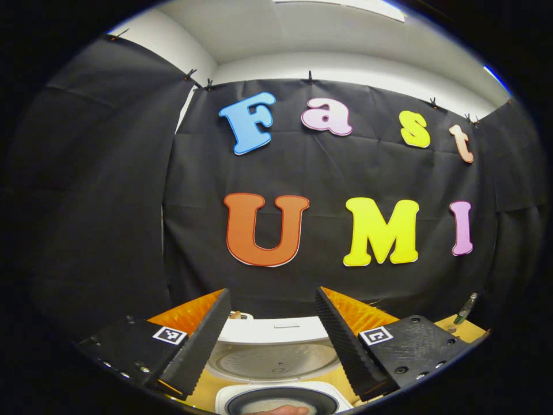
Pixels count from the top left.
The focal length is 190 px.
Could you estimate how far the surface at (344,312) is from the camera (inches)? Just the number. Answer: 4
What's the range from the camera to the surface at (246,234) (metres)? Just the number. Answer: 0.68
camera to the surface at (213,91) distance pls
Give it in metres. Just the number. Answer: 0.78
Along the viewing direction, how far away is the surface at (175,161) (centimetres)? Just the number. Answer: 70
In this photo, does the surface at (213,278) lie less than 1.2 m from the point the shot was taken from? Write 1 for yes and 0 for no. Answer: 1
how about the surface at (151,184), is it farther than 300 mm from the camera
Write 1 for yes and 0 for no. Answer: 1
